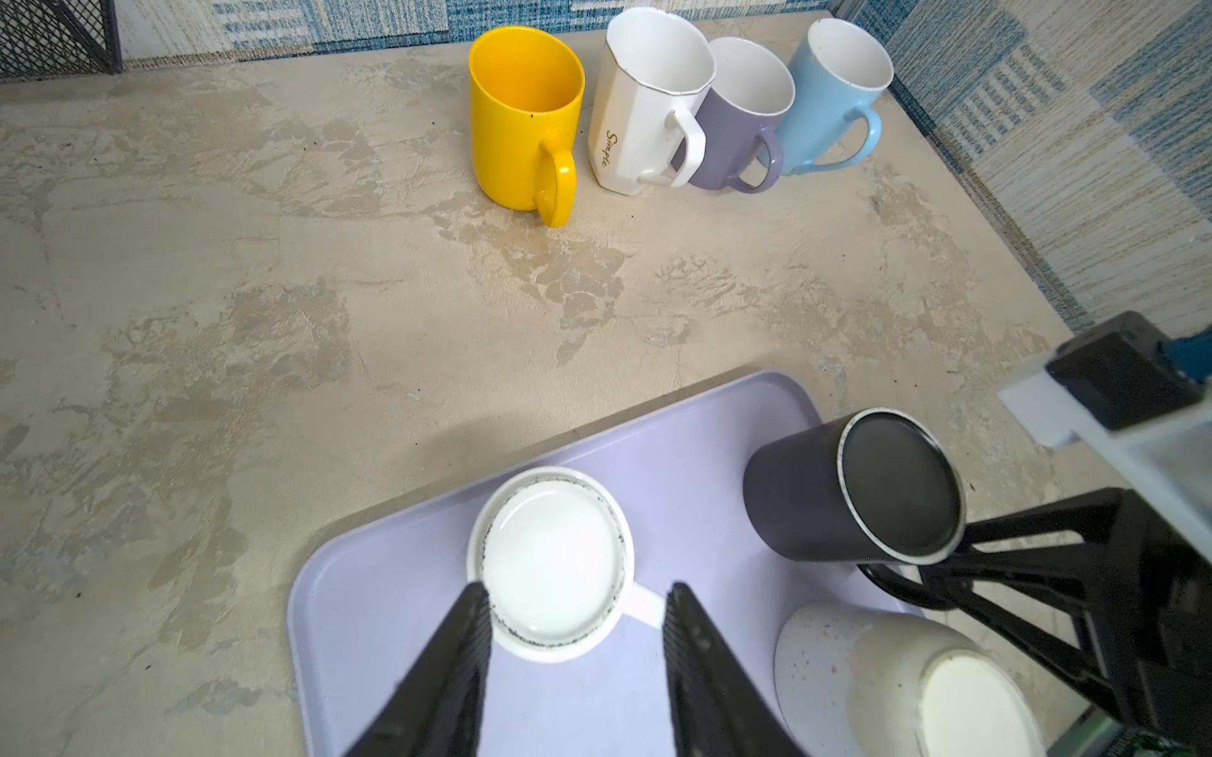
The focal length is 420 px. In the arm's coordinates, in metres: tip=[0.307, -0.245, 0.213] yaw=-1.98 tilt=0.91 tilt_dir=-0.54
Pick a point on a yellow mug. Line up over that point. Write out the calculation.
Yellow mug: at (528, 74)
Where the gripper would land: (534, 593)
Gap right in the image: about -0.018 m
Gap up in the image: about 0.336 m
Image right, in the arm's axes = (cos(yaw), sin(yaw)) = (cos(-1.98), sin(-1.98)) = (-0.398, -0.917)
Image up, in the arm's axes = (-sin(yaw), cos(yaw)) = (0.917, -0.398)
Move = gap right * image right + gap up * image up = -0.018 * (-0.398, -0.917) + 0.336 * (0.917, -0.398) = (0.315, -0.117) m
New position = tip + move = (0.307, -0.245) + (0.315, -0.117) = (0.622, -0.362) m
Distance to move = sqrt(0.315^2 + (-0.117)^2) = 0.336 m
Lined up already (within 0.02 m)? 0.336 >= 0.02, so no
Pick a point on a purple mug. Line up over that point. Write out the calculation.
Purple mug: at (751, 85)
Where the gripper would land: (534, 593)
Gap right in the image: about 0.185 m
Gap up in the image: about 0.392 m
Image right, in the arm's axes = (cos(yaw), sin(yaw)) = (cos(-1.98), sin(-1.98)) = (-0.398, -0.917)
Image up, in the arm's axes = (-sin(yaw), cos(yaw)) = (0.917, -0.398)
Move = gap right * image right + gap up * image up = 0.185 * (-0.398, -0.917) + 0.392 * (0.917, -0.398) = (0.286, -0.326) m
New position = tip + move = (0.307, -0.245) + (0.286, -0.326) = (0.593, -0.571) m
Distance to move = sqrt(0.286^2 + (-0.326)^2) = 0.434 m
Lined up already (within 0.02 m)? 0.434 >= 0.02, so no
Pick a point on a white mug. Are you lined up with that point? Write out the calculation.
White mug: at (658, 61)
Where the gripper would land: (534, 593)
Gap right in the image: about 0.084 m
Gap up in the image: about 0.359 m
Image right, in the arm's axes = (cos(yaw), sin(yaw)) = (cos(-1.98), sin(-1.98)) = (-0.398, -0.917)
Image up, in the arm's axes = (-sin(yaw), cos(yaw)) = (0.917, -0.398)
Move = gap right * image right + gap up * image up = 0.084 * (-0.398, -0.917) + 0.359 * (0.917, -0.398) = (0.296, -0.220) m
New position = tip + move = (0.307, -0.245) + (0.296, -0.220) = (0.603, -0.465) m
Distance to move = sqrt(0.296^2 + (-0.220)^2) = 0.369 m
Lined up (within 0.02 m)? 0.369 >= 0.02, so no
